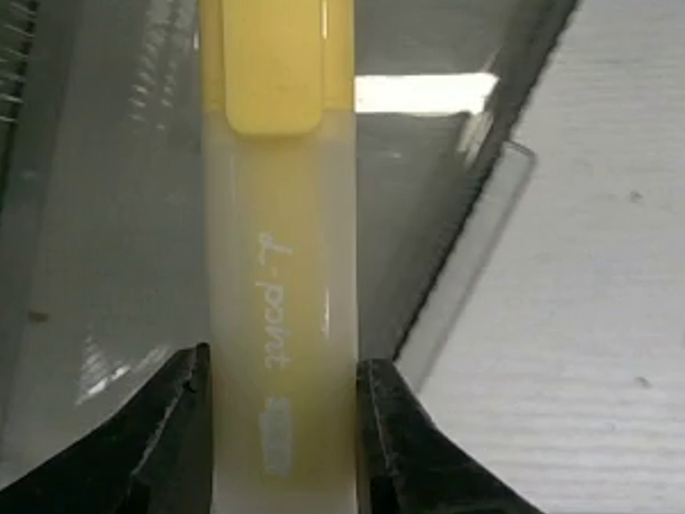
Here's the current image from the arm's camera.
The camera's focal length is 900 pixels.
the yellow highlighter located at (277, 154) z distance from camera - 13.9 centimetres
the point at (574, 220) range from camera - 26.9 centimetres
the point at (229, 76) distance to camera - 13.4 centimetres
sensor-to-point at (174, 506) distance - 10.5 centimetres
the point at (133, 97) vs the point at (293, 501) nearer camera - The point at (293, 501)
camera-nearest of the point at (380, 375) and the point at (585, 419) - The point at (380, 375)
d(the point at (380, 375), the yellow highlighter located at (277, 154)) - 3.7 centimetres
